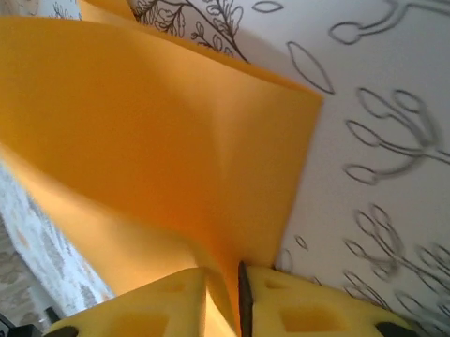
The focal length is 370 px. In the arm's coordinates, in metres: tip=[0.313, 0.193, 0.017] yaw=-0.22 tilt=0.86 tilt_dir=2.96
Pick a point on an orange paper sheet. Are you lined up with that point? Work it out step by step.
Orange paper sheet: at (157, 146)
Going straight down, the gripper lands at: (224, 283)
Offset right in the image ≈ -0.020 m
Offset up in the image ≈ 0.033 m
Image right, in the arm's axes = (cos(yaw), sin(yaw)) = (cos(-0.22), sin(-0.22)) = (0.976, -0.218)
Image up, in the arm's axes = (-sin(yaw), cos(yaw)) = (0.218, 0.976)
Move = offset right * image right + offset up * image up = -0.020 * (0.976, -0.218) + 0.033 * (0.218, 0.976) = (-0.012, 0.037) m
New position = tip + move = (0.313, 0.193) + (-0.012, 0.037) = (0.301, 0.230) m
Distance to move = sqrt((-0.012)^2 + 0.037^2) = 0.039 m
Lined up (within 0.02 m)? 0.039 >= 0.02, so no
